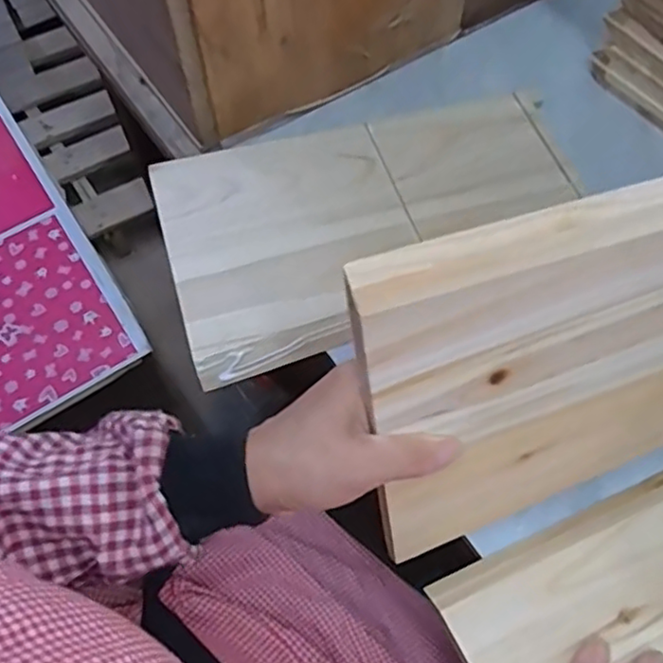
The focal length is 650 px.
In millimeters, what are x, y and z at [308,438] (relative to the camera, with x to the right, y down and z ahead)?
(-12, 54, 331)

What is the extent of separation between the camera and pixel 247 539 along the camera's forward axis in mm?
540

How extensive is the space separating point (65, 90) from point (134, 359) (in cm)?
100.8

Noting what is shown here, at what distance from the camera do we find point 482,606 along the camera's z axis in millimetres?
409

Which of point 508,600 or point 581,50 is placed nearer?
point 508,600

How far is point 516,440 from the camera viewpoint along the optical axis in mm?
385

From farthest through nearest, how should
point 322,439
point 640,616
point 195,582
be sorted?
1. point 195,582
2. point 640,616
3. point 322,439

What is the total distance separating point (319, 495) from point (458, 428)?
0.278 ft

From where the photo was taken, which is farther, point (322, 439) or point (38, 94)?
point (38, 94)

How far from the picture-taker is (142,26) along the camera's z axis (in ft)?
2.25

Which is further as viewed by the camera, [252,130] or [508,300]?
[252,130]

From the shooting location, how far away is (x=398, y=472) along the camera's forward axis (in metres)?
0.34

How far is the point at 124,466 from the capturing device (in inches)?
13.32

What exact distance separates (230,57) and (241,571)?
0.42 meters

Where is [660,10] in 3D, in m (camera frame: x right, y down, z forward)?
(0.289, -0.281, 0.574)

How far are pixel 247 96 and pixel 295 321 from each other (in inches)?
9.03

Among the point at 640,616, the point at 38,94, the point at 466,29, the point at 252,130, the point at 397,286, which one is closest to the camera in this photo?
the point at 397,286

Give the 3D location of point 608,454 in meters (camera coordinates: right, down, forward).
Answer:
(0.181, 0.080, 0.426)

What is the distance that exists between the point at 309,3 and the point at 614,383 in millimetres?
398

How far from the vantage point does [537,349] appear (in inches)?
13.42

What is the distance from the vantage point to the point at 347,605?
0.53 meters

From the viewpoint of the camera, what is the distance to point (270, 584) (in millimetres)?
523

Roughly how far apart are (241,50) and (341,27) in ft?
0.33
